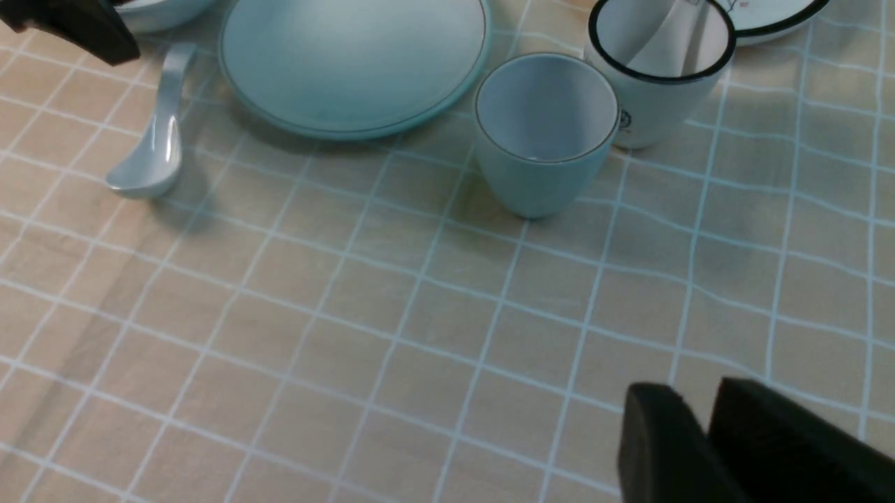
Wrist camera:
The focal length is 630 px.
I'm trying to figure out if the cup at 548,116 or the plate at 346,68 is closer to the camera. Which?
The cup
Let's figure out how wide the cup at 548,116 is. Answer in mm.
Approx. 74 millimetres
